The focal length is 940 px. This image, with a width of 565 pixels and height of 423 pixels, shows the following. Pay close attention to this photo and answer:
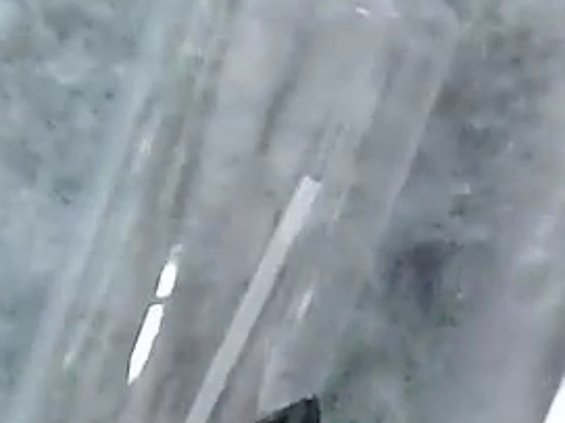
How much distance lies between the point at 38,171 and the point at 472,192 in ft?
0.264

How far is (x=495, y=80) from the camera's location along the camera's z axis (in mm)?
164

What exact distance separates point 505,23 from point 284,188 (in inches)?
1.92

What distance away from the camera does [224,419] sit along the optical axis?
6.60 inches

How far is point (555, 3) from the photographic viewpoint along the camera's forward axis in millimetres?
163

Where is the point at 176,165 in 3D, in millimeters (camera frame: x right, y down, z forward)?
(-19, -8, 177)

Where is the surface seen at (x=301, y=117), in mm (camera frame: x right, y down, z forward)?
(3, -17, 172)

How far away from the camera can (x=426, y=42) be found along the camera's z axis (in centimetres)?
16.8

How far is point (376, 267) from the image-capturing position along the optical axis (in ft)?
0.540

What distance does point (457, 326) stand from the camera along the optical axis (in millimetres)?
159

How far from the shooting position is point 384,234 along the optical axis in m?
0.165

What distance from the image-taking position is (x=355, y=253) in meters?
0.166

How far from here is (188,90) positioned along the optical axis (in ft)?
0.584

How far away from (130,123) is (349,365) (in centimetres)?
6.0

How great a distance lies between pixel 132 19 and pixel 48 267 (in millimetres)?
48

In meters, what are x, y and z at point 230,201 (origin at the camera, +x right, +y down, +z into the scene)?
(-0.009, -0.002, 0.173)

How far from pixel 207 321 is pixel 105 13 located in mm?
61
